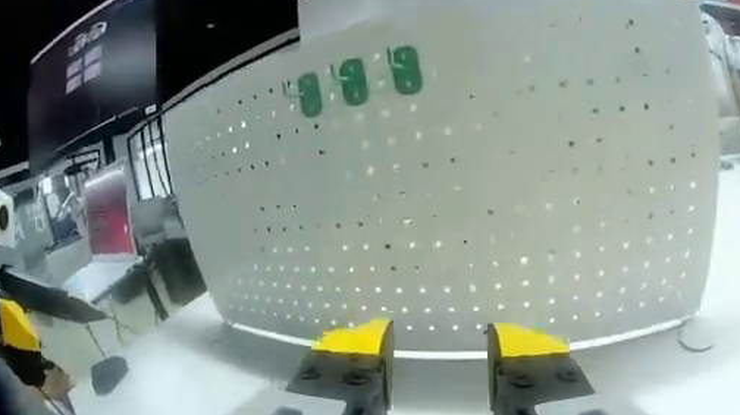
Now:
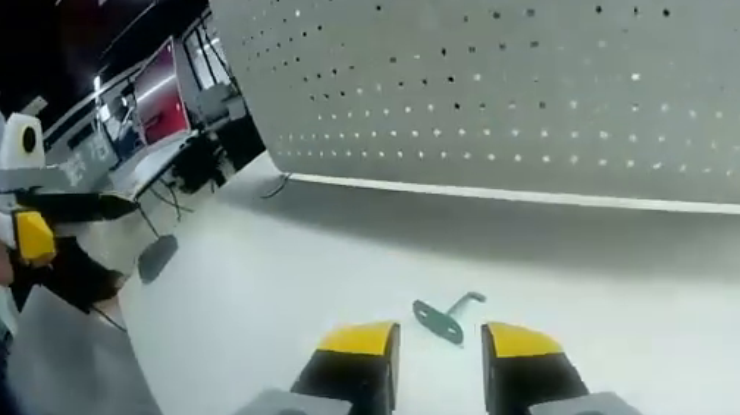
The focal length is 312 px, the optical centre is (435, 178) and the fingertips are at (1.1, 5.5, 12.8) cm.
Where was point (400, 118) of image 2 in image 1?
[342, 276]
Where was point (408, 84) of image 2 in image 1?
[348, 251]
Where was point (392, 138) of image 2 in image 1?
[336, 293]
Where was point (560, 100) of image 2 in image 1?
[484, 259]
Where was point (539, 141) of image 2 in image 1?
[469, 295]
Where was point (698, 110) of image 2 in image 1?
[606, 264]
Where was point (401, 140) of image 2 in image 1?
[344, 295]
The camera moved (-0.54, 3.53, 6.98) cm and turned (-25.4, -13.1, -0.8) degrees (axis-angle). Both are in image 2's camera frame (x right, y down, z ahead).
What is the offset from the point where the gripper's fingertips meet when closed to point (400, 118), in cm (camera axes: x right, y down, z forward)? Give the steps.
Match in image 1: (342, 276)
Lens distortion: too large to triangulate
Estimated depth ≈ 30.8 cm
Right of the camera ≈ -3.6 cm
Down from the camera ≈ -6.1 cm
Offset = (right, down, depth) - fingertips = (-3.6, -6.1, 30.8) - (1.1, 5.5, 12.8) = (-4.7, -11.6, 18.0) cm
Is that point where the fingertips would close? no
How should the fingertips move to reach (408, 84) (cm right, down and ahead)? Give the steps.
Match in image 1: (348, 251)
Lens distortion: too large to triangulate
Estimated depth ≈ 28.0 cm
Right of the camera ≈ -2.5 cm
Down from the camera ≈ -8.8 cm
Offset = (right, down, depth) - fingertips = (-2.5, -8.8, 28.0) - (1.1, 5.5, 12.8) = (-3.6, -14.3, 15.2) cm
Is that point where the fingertips would close? no
